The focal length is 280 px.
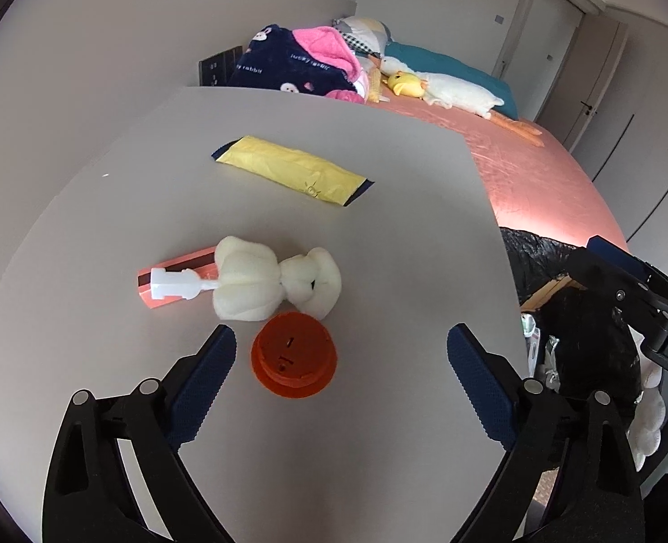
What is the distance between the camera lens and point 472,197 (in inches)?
10.83

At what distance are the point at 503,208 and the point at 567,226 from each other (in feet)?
1.19

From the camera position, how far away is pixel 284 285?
0.497 feet

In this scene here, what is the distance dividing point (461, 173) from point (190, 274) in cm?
31.1

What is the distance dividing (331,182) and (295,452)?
0.19m

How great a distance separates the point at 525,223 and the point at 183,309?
3.376ft

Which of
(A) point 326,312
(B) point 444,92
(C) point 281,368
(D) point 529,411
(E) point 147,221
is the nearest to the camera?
(D) point 529,411

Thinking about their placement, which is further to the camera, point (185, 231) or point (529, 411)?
point (185, 231)

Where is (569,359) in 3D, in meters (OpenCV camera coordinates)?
(0.516, 0.204, 0.424)

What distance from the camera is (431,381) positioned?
0.512 ft

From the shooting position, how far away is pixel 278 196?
0.741 feet

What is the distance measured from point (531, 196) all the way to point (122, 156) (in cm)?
122.4

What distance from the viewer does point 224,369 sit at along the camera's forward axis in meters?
0.10

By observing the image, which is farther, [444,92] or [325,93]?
[444,92]

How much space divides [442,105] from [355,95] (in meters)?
1.10

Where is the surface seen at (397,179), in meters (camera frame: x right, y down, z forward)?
(0.065, -0.093, 0.266)

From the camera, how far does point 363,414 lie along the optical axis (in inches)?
5.51

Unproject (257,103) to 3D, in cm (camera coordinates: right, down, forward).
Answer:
(-11.2, -23.8, 33.3)

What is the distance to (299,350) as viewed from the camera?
12.5 cm

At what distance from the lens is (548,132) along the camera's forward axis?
154.6cm

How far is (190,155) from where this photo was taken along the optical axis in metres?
0.25

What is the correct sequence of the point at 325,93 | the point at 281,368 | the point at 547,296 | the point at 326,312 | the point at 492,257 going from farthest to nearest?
1. the point at 547,296
2. the point at 325,93
3. the point at 492,257
4. the point at 326,312
5. the point at 281,368

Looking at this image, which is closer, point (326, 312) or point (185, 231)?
point (326, 312)
